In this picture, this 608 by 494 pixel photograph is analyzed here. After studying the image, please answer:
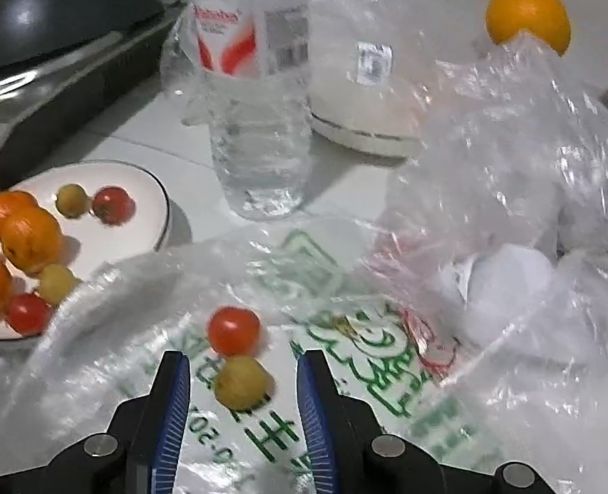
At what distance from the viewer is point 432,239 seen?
8.41 inches

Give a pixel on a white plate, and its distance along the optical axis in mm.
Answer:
(142, 188), 300 mm

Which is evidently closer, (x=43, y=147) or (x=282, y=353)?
(x=282, y=353)

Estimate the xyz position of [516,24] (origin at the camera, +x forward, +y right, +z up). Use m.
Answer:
(0.365, 0.222, 0.219)

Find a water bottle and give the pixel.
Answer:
(256, 67)

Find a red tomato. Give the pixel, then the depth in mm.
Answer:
(232,328), 215 mm

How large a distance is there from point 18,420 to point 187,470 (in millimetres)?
89

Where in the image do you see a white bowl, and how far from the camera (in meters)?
(363, 117), 0.330 meters

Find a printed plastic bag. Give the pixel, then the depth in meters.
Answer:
(272, 485), 0.177 meters

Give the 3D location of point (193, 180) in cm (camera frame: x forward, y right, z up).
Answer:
(35.2, -9.1, 5.5)

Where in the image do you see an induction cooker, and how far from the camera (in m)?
(55, 110), 0.350 m

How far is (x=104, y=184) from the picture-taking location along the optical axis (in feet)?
1.02

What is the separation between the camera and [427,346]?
213 mm

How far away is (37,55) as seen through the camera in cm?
37.2

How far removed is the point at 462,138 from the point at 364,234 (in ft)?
0.23

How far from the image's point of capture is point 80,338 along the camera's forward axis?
0.19 meters

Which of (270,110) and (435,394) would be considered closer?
(435,394)

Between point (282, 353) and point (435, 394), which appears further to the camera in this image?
point (282, 353)

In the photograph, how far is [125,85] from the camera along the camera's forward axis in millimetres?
475

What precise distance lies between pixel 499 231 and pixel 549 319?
4.9cm

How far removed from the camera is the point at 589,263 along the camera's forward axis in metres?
0.17

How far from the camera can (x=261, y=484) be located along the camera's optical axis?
6.98 inches

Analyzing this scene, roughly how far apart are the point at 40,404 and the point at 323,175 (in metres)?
0.26
